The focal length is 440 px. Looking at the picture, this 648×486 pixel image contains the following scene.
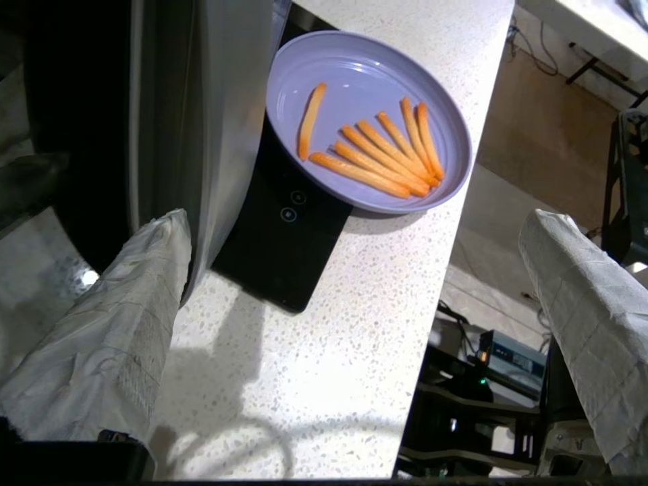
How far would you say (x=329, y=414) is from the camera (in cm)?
29.1

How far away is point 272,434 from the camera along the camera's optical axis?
27.1 centimetres

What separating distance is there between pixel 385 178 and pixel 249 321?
166mm

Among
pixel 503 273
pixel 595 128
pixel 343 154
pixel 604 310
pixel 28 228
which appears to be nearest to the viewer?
pixel 604 310

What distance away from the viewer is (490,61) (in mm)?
535

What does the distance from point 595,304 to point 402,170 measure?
29.6 cm

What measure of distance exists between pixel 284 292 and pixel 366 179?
0.120 m

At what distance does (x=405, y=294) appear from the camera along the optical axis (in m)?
0.360

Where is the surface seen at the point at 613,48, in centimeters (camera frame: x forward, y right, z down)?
(69.1, 45.0, -30.2)

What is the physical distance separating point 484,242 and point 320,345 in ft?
3.944

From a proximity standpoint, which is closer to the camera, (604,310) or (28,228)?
(604,310)

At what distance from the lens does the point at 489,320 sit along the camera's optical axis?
1.281 meters

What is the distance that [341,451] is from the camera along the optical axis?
11.15 inches

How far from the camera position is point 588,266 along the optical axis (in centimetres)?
9.9

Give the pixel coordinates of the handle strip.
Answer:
(223,121)

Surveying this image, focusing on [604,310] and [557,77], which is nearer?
[604,310]

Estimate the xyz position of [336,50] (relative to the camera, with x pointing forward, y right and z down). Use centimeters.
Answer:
(40.8, 1.1, -17.7)

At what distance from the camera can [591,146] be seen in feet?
6.151
